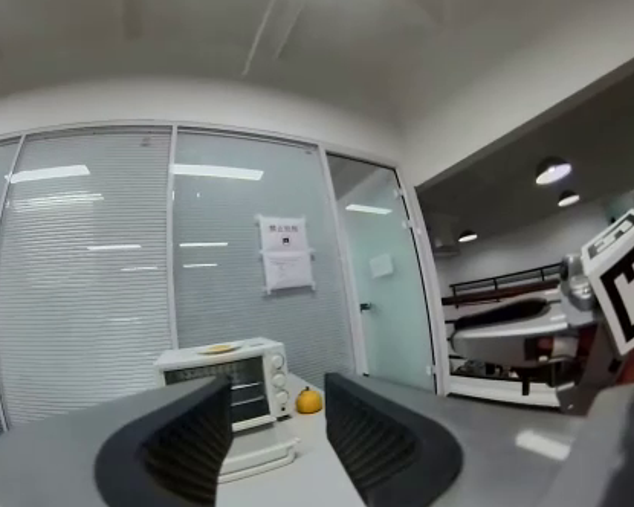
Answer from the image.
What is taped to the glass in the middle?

A white paper notice

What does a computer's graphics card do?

It renders images and video for display on a screen.

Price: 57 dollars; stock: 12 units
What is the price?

The price is 57 dollars.

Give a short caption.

Toaster oven in a glass-walled room

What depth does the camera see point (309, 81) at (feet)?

6.4 ft or so.

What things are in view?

There is a white toaster oven, a small orange-yellow object, glass panels with blinds, a glass door, a paper notice, ceiling lights and two black gripper fingers.

